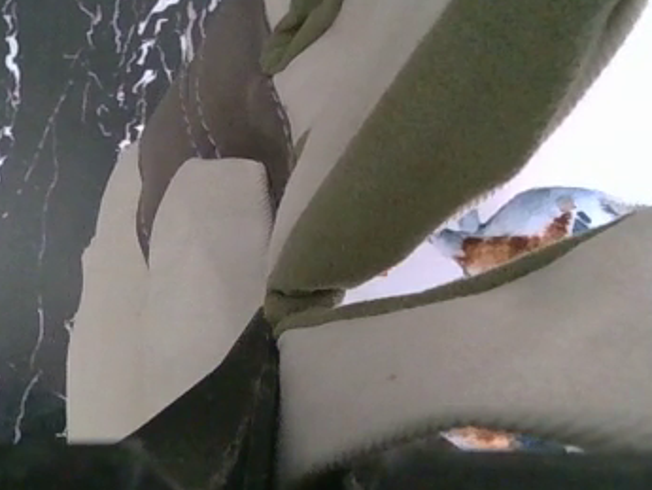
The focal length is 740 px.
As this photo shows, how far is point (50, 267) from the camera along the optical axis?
1.496ft

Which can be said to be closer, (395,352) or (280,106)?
(395,352)

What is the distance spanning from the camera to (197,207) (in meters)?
0.170

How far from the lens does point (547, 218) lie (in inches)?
28.36

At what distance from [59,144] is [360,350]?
364 millimetres

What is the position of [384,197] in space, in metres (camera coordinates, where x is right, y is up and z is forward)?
(0.009, 0.007, 0.115)

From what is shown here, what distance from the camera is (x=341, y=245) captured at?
0.400 ft

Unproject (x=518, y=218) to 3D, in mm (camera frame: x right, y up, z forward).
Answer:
(188, 26, 732)

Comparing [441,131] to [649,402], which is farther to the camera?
[441,131]

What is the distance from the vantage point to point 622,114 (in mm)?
674

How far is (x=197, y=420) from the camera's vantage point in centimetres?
8.6

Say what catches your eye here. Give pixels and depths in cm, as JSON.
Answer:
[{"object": "patched glove", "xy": [463, 89], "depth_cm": 10.1}]

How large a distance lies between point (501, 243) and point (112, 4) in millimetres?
459

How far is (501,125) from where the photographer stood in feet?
0.336

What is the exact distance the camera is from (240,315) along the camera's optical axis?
0.496ft

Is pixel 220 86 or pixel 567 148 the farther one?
pixel 567 148

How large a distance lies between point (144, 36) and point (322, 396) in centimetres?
40.6

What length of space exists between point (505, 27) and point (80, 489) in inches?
3.11
